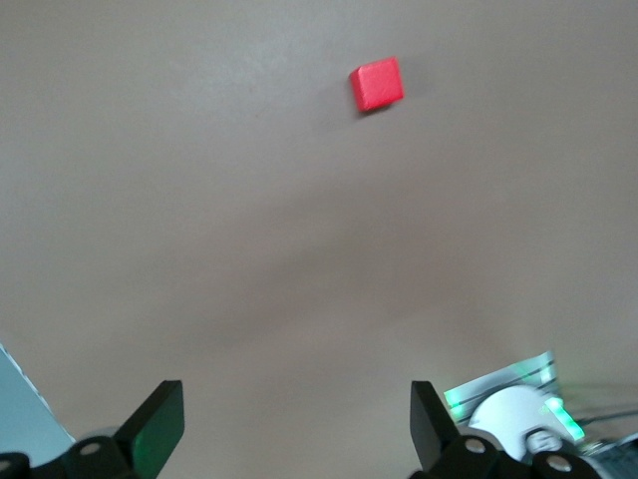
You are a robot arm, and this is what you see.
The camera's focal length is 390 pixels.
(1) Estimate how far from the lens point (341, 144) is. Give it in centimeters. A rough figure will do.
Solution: 52
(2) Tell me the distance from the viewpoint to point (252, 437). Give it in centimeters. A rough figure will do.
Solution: 64
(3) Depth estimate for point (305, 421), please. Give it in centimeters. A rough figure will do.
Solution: 65
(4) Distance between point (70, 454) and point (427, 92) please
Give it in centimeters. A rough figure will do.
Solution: 53
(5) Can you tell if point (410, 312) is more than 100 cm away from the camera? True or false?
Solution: False
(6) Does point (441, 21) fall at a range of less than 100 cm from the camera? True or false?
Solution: True
